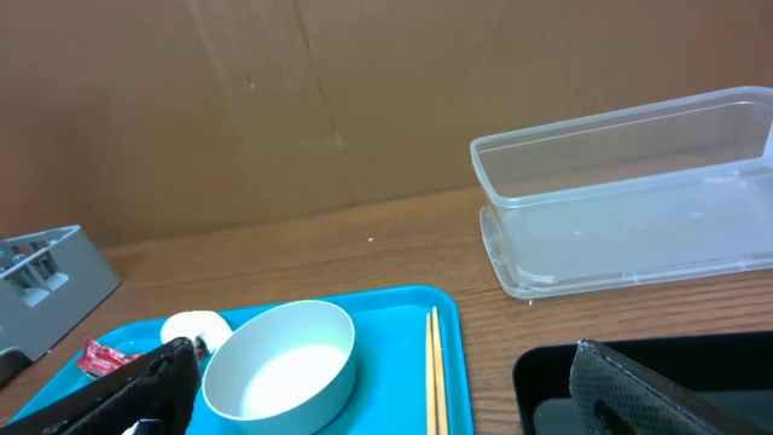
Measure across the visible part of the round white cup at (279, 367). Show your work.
True size ≈ 11.7 cm
Endpoints: (207, 367), (354, 367)
Apparent size = 354 − 207 = 147 px
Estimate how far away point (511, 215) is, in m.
0.329
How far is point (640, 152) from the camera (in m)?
0.464
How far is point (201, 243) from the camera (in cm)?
67.4
